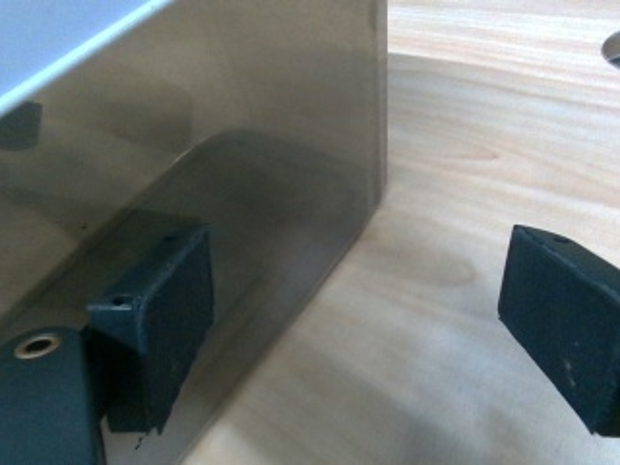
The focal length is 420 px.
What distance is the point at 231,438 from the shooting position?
14.0cm

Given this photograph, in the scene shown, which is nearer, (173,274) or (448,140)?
(173,274)

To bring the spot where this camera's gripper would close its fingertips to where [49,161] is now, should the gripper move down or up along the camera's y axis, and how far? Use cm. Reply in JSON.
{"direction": "up", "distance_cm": 2.2}

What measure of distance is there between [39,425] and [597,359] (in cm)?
8.3

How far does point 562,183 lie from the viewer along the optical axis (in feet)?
0.56

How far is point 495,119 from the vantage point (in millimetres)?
206

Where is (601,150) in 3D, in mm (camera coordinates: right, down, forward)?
(125, -35, 178)

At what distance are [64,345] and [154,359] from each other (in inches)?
0.52

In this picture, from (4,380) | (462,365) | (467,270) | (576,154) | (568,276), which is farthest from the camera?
(576,154)

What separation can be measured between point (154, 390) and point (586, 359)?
0.07 m

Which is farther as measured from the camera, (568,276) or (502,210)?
(502,210)

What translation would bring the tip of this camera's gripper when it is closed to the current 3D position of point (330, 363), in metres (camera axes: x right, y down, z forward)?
(-0.003, 0.039, 0.035)

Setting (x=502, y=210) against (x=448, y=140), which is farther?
(x=448, y=140)

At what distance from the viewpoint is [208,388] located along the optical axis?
149 mm

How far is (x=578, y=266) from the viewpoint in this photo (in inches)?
3.03

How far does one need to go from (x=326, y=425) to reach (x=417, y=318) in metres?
0.05

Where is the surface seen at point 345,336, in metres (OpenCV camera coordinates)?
(0.013, 0.038, 0.153)

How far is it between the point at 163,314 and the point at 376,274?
0.11 m

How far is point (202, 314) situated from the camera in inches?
3.43

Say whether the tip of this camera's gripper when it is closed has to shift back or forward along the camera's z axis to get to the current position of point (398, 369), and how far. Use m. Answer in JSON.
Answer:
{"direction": "forward", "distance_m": 0.028}

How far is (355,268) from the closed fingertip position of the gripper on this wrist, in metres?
0.06

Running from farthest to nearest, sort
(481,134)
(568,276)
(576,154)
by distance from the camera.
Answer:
(481,134), (576,154), (568,276)

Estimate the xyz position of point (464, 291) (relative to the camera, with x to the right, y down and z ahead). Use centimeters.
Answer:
(5.6, 2.2, 15.2)

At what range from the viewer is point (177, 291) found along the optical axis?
7.6 cm

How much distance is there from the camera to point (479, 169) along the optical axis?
0.616 ft

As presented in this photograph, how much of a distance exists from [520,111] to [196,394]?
7.61 inches

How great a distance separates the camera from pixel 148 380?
67mm
